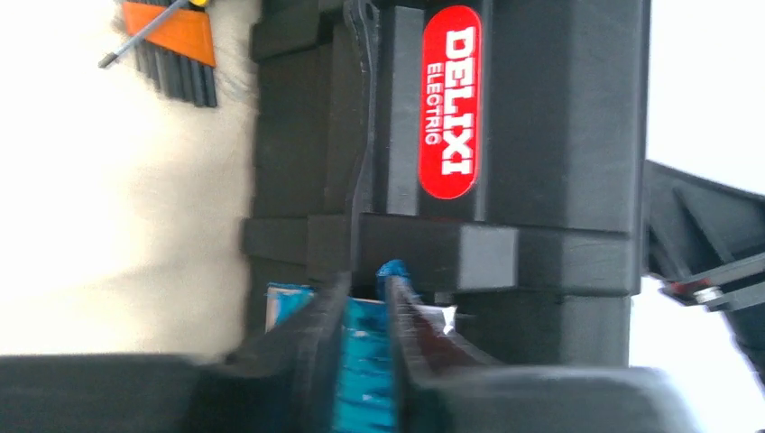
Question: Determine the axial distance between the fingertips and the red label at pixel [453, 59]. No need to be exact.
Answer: about 8 cm

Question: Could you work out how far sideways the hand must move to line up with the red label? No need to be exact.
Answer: right by 4 cm

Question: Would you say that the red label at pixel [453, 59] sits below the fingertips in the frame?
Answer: no

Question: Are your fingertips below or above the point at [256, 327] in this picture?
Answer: above

